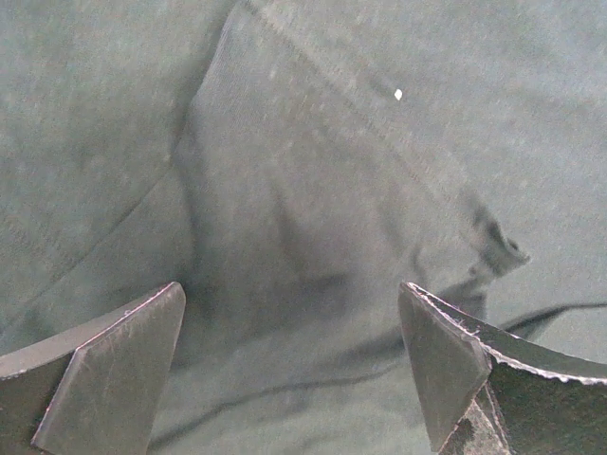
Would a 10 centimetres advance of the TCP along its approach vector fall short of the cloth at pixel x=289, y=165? nope
